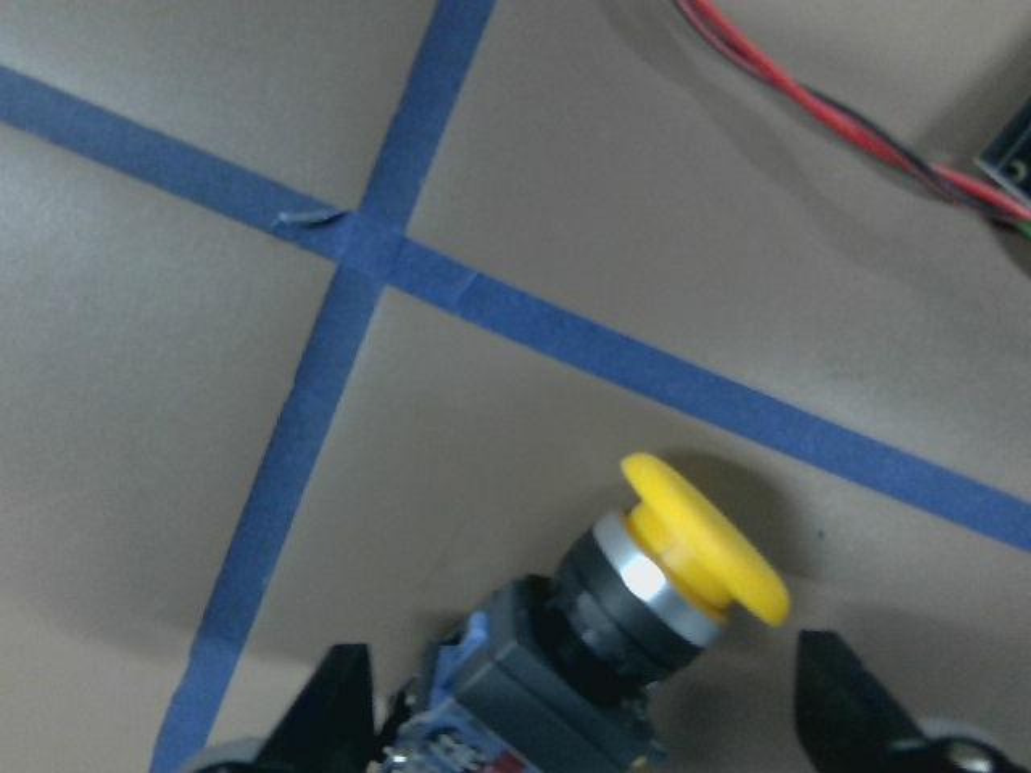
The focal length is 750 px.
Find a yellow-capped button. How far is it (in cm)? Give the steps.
Location: (679, 527)
Opposite edges: (628, 480), (772, 623)
Apparent size = sqrt((772 - 628)^2 + (623 - 480)^2) = 203 px
Actual size ≈ 3.4 cm
Depth = focal length * actual size / apparent size = 750 * 3.4 / 203 = 12.6 cm
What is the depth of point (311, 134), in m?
0.15
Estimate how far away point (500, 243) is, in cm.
15.1
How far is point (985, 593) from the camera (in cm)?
16.3
